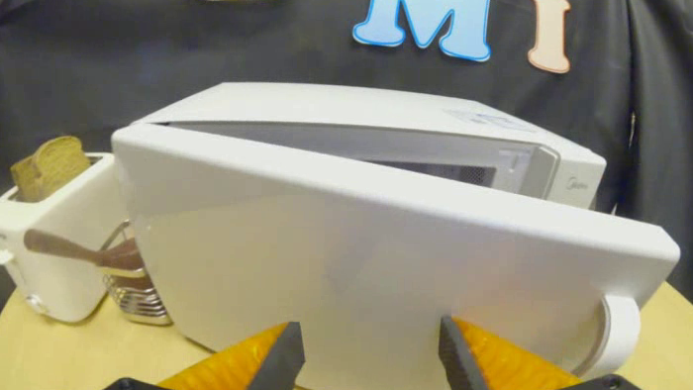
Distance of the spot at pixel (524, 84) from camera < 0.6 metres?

nope

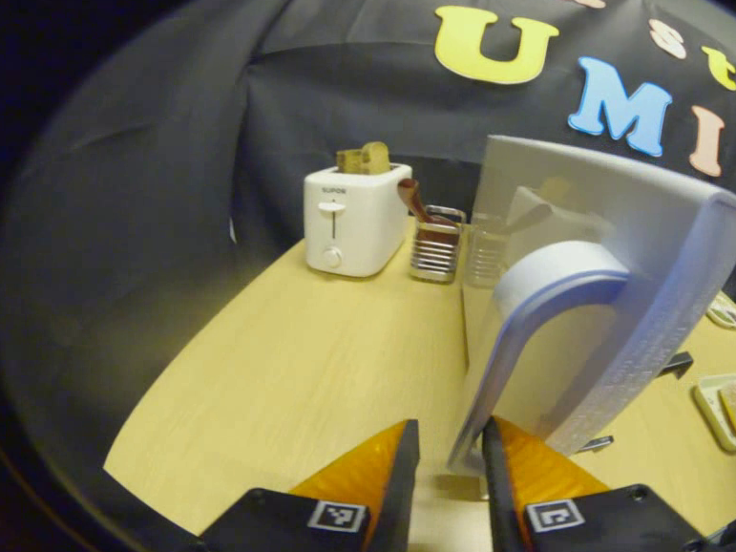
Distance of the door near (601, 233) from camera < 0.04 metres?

nope

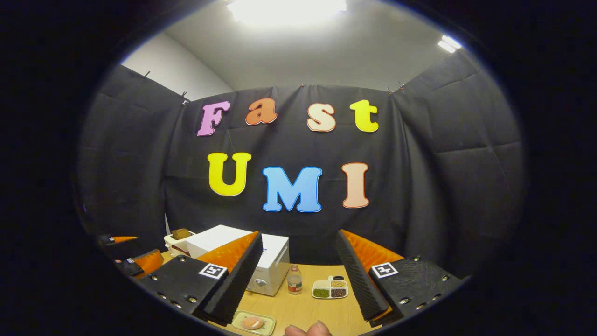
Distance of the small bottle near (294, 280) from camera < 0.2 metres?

nope

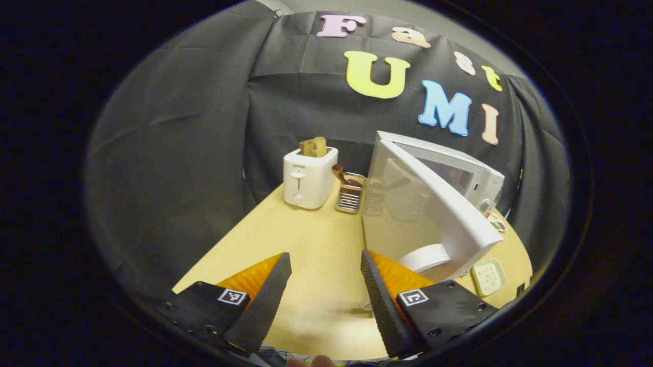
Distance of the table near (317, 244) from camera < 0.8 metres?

yep

